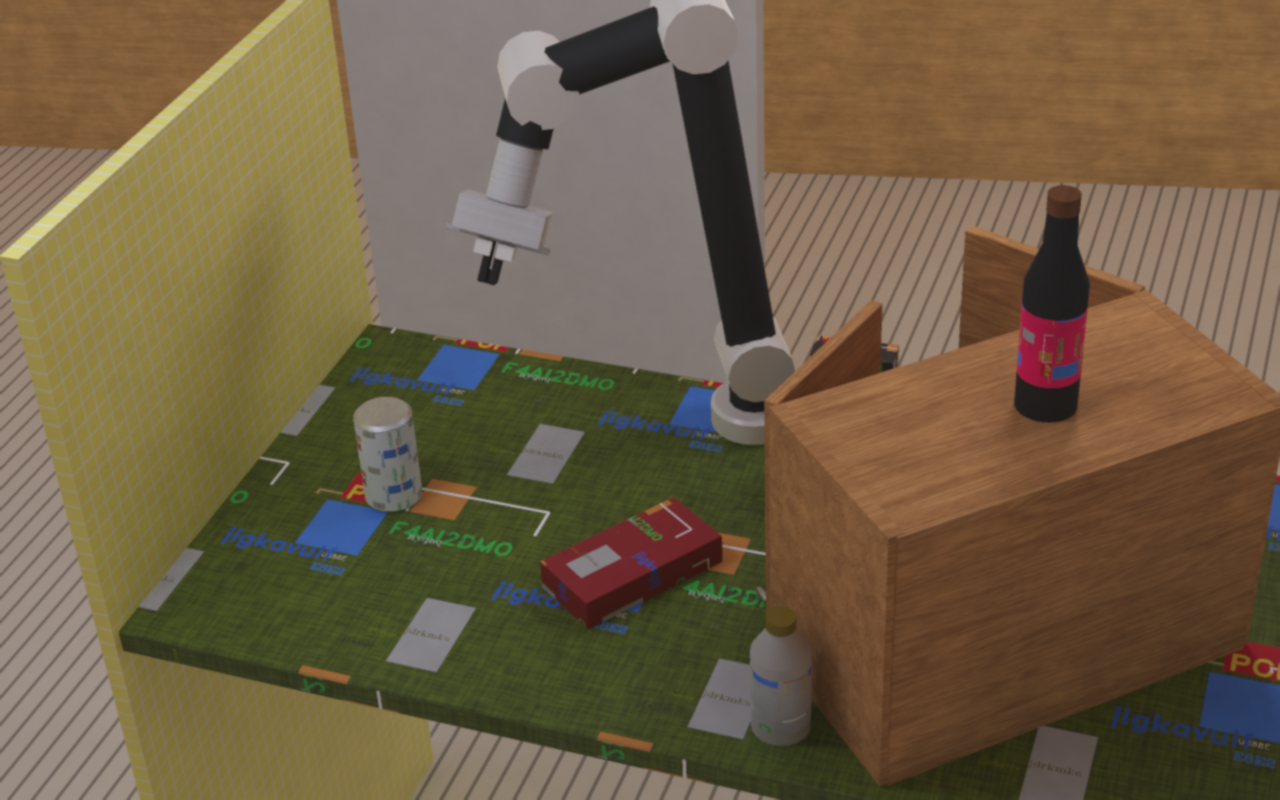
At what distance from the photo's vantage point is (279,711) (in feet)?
8.665

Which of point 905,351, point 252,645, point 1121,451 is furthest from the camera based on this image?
point 905,351

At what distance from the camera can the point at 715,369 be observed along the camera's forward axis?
145.28 inches

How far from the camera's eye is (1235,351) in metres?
3.991

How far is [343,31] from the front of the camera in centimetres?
354.7

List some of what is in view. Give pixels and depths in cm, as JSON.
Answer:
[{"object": "bottle", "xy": [1053, 316], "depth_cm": 188.3}]

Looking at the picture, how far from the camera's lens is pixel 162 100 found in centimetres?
475.3

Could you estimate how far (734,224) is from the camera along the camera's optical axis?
7.533ft

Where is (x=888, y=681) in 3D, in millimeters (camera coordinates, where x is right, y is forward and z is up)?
(231, 1925, -262)

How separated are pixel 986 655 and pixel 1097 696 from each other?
0.179 m

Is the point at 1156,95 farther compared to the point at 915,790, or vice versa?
the point at 1156,95

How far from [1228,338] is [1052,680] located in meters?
2.171

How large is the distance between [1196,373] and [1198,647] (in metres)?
0.294

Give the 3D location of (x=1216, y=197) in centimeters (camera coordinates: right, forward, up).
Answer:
(124.4, 446.6, 43.7)

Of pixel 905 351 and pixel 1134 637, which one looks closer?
pixel 1134 637

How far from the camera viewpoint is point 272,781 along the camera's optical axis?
2.655 m

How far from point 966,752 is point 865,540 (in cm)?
29.4

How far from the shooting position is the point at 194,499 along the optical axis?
234.2cm
